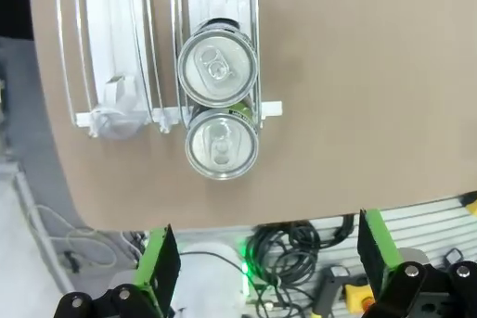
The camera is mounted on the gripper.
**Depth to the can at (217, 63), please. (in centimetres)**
22.4 centimetres

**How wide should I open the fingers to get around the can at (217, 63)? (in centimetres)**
5.6 centimetres

